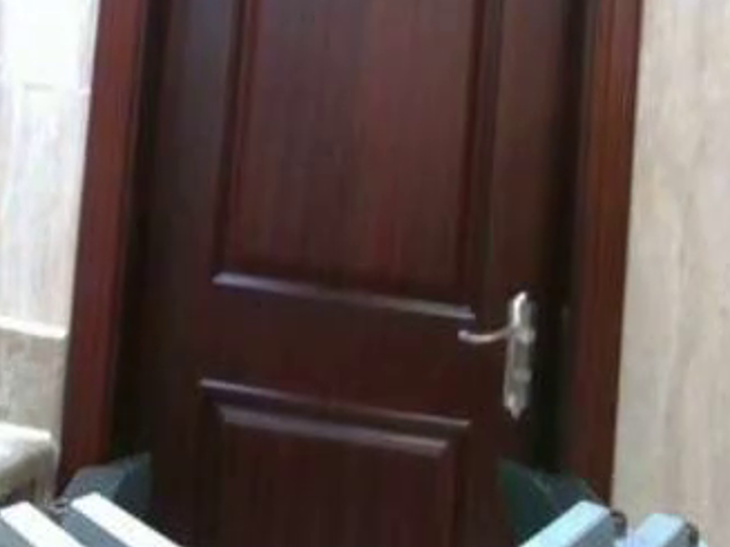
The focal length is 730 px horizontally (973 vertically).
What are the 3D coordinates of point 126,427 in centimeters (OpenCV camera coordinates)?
(-39.1, 18.9, 115.9)

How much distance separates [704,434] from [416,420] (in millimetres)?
419

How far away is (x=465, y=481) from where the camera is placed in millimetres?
1204

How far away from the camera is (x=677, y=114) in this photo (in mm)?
1136

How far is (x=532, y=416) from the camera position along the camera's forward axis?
1.206 m

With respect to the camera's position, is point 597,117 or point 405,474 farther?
point 405,474

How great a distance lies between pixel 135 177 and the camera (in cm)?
111.4

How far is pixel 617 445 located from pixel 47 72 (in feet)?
3.213

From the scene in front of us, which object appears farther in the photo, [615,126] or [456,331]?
[456,331]

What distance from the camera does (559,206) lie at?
1214 millimetres

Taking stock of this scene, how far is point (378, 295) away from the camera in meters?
1.210

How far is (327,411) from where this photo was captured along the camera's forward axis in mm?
1201

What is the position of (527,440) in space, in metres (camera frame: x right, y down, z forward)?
(0.258, 0.200, 1.205)

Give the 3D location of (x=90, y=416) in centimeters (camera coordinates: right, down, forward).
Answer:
(-42.0, 16.4, 107.7)

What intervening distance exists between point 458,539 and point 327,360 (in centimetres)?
30.1

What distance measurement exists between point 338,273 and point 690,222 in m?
0.537

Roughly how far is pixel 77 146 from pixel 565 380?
0.806m

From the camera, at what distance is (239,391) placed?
1.199m

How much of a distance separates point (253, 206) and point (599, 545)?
1092mm

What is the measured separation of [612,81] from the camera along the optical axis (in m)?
1.116

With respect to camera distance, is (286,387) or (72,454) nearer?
(72,454)
